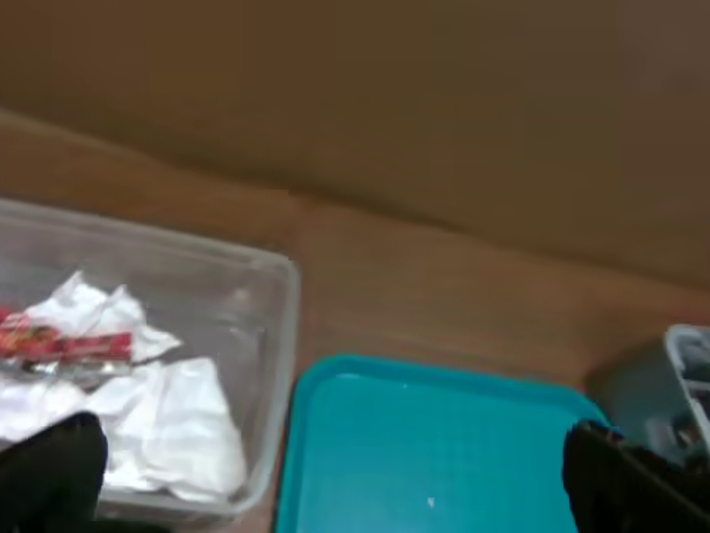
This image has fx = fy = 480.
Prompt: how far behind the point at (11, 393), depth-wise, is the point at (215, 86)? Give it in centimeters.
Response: 13.5 centimetres

